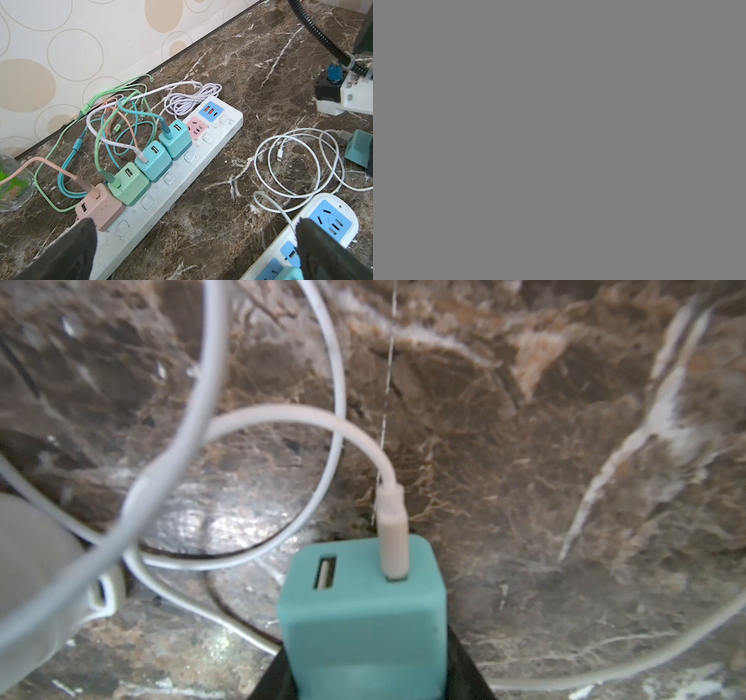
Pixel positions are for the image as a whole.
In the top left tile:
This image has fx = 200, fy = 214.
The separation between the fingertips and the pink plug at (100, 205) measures 19 cm.
